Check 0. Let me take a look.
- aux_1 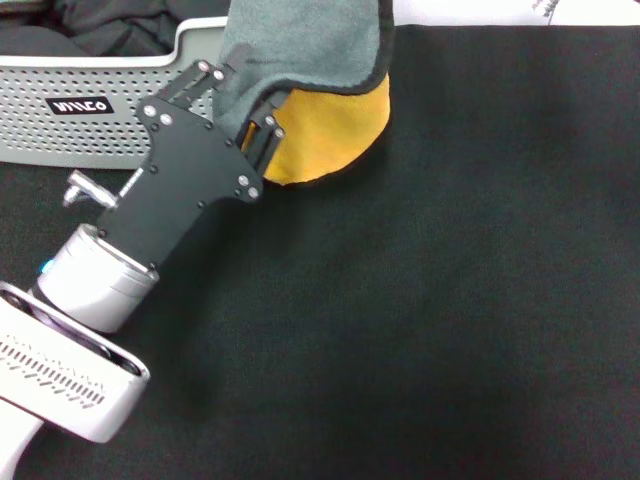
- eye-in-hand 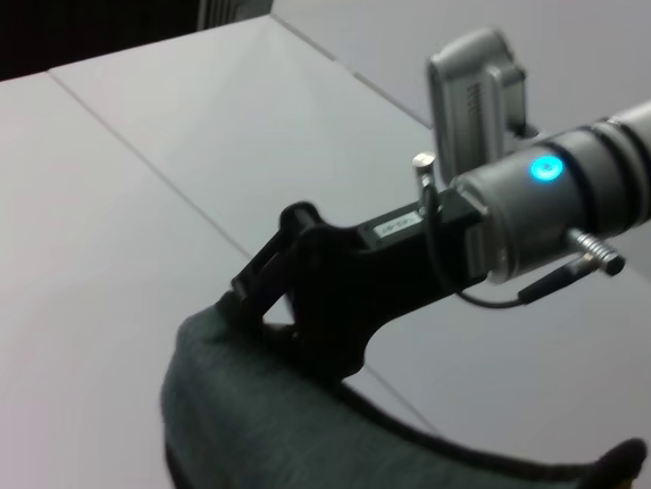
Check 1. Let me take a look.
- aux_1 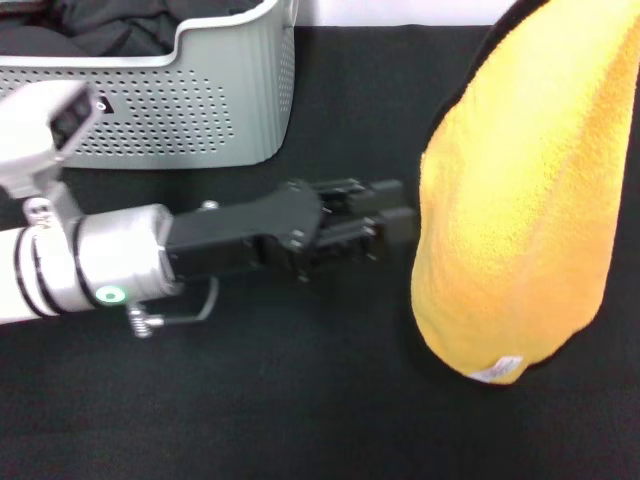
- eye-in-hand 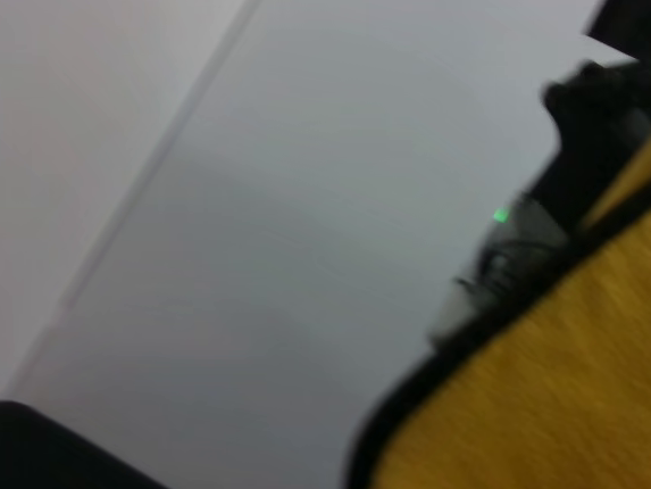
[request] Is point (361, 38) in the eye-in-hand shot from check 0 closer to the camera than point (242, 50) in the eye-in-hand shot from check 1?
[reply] no
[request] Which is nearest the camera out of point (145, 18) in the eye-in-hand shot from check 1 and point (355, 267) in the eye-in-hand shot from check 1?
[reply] point (145, 18) in the eye-in-hand shot from check 1
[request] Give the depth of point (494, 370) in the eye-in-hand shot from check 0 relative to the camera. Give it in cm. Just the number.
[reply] 67.5
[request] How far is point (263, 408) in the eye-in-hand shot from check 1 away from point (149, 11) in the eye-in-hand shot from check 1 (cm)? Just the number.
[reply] 42.8
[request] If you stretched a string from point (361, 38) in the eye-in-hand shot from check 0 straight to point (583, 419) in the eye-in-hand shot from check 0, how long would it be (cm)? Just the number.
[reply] 61.7
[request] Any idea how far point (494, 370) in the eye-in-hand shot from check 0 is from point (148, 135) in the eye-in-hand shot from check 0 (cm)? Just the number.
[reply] 46.4
